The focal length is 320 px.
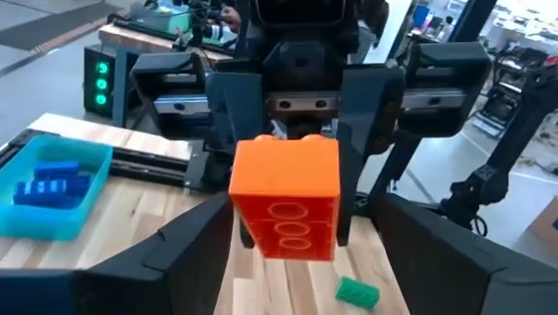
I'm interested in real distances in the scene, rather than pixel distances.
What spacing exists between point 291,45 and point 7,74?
3.318 metres

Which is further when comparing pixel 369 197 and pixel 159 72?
pixel 369 197

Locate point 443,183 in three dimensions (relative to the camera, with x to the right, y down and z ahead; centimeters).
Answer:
(157.1, 25.2, 305.9)

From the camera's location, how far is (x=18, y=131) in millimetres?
2029

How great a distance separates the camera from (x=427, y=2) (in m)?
4.619

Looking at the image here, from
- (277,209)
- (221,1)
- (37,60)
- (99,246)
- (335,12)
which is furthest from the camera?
(37,60)

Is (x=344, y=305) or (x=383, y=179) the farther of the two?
(x=383, y=179)

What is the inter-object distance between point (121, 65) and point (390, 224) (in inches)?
66.87

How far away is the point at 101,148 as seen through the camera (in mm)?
594

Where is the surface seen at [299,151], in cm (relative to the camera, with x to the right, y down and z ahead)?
(0.6, -0.2, 9.7)

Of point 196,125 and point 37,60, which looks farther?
point 37,60

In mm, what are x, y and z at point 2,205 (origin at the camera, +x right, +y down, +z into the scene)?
(-369, 64, 430)

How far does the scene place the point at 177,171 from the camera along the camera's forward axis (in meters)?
0.672

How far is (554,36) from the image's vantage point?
4158 millimetres

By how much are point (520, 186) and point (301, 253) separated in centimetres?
419.6

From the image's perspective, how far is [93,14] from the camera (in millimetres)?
4578

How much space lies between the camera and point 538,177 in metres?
3.794

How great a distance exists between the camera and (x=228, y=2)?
1.575m

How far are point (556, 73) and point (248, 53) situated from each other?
764mm

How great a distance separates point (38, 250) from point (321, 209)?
1.690 ft

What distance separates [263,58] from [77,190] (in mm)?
489

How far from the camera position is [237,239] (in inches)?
22.60

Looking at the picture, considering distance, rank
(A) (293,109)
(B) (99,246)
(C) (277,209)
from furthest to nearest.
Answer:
(B) (99,246) → (A) (293,109) → (C) (277,209)
